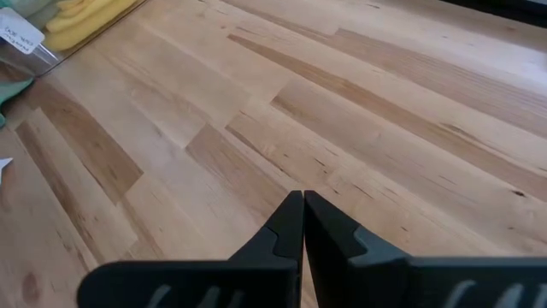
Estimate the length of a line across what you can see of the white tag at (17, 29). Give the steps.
Physical size ≈ 3.7 cm
Edge pixels: (8, 41), (25, 20)
Apparent size = √((25 − 8)² + (41 − 20)²) = 27 px
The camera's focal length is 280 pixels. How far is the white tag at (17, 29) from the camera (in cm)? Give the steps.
Depth = focal length × physical size ÷ apparent size = 280 × 3.7 ÷ 27 = 38.4 cm
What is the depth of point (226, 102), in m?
0.304
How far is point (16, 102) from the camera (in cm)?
41.6
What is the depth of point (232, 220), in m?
0.247
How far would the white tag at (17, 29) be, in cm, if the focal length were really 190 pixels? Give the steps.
Depth = focal length × physical size ÷ apparent size = 190 × 3.7 ÷ 27 = 26.0 cm
